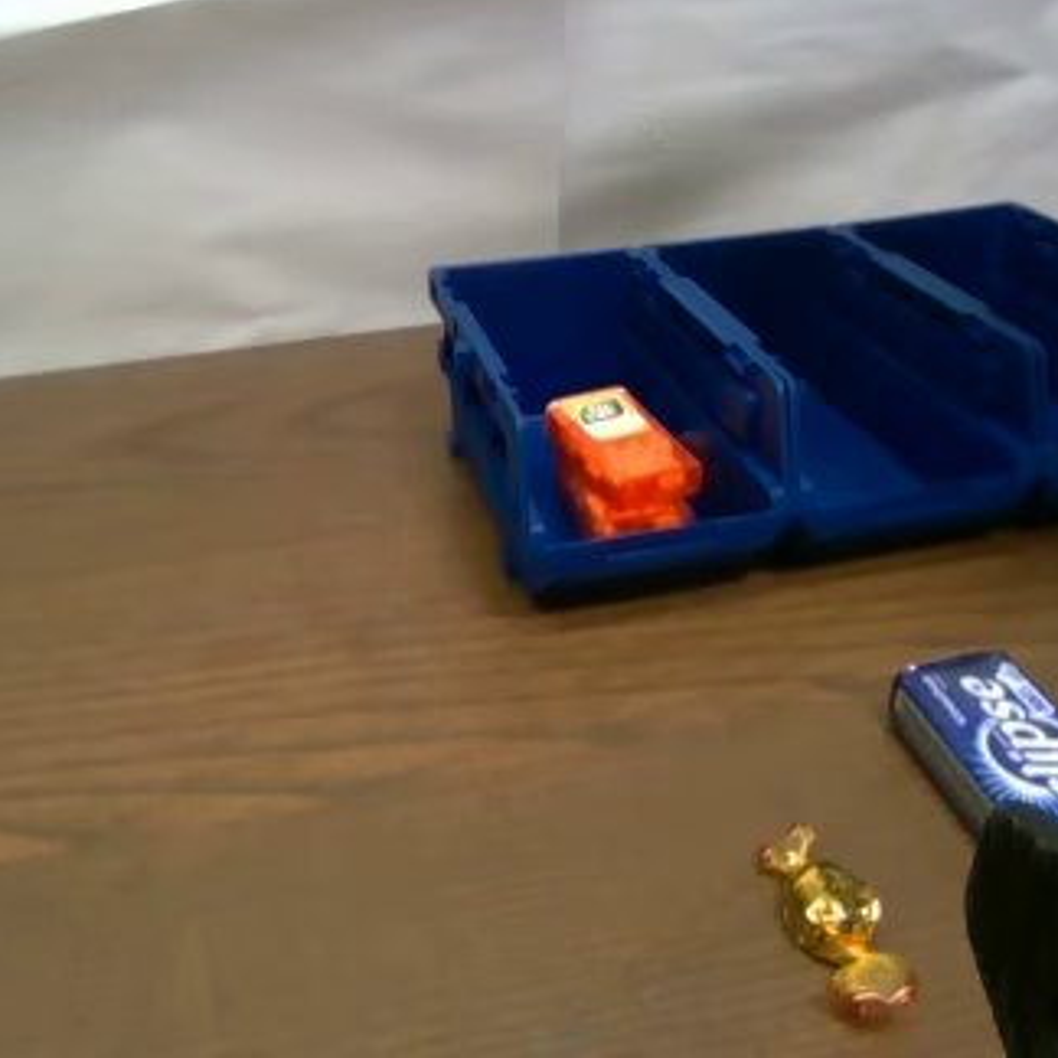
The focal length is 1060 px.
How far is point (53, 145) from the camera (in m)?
0.543
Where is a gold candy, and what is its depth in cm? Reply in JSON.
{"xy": [827, 896], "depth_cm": 27.3}
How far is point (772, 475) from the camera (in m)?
0.384
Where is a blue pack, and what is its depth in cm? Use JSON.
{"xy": [1000, 749], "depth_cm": 29.6}
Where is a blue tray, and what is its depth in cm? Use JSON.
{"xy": [929, 373], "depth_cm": 44.0}
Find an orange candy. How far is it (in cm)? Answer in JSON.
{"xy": [631, 468], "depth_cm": 39.7}
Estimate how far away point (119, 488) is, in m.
0.490
